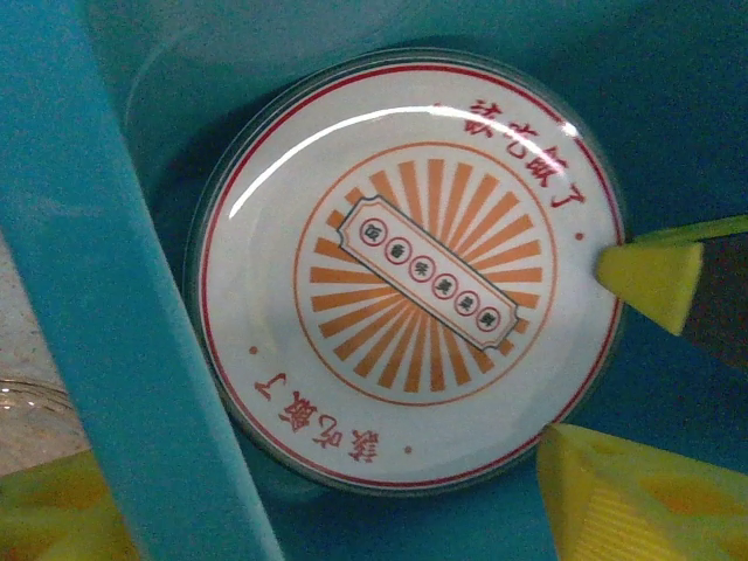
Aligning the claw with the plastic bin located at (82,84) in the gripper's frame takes 3.3 cm left and 6.9 cm up.
